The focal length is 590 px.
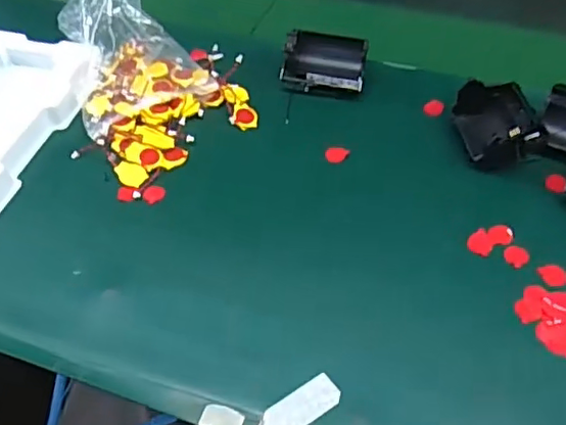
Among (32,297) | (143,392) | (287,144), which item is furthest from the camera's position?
(287,144)

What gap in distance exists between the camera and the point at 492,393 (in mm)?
348

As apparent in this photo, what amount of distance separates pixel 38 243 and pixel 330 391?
0.754 ft

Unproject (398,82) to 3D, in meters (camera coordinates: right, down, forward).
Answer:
(0.104, -0.116, 0.529)

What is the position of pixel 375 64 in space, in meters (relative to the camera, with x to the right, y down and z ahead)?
(0.084, -0.134, 0.539)

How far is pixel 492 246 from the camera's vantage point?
0.413 metres

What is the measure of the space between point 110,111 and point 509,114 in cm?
32.3

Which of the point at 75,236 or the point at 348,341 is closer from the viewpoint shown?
the point at 348,341

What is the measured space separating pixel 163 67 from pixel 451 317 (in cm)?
33.1

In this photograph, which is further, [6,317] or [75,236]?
[75,236]

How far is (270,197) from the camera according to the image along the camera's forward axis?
44.2 centimetres

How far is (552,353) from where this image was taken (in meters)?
0.360

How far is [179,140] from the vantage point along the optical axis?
1.567 feet

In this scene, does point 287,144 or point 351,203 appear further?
point 287,144

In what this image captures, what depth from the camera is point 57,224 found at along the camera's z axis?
0.432 meters

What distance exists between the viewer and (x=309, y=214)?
42.9 centimetres

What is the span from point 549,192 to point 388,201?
125 millimetres

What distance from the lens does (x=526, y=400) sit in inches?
13.56

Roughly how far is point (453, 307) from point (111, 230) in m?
0.243

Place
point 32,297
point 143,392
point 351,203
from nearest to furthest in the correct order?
1. point 143,392
2. point 32,297
3. point 351,203

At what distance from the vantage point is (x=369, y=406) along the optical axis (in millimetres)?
339

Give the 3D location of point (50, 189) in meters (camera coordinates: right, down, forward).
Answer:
(-0.178, -0.018, 0.454)

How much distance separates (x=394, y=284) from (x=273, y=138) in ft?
0.552
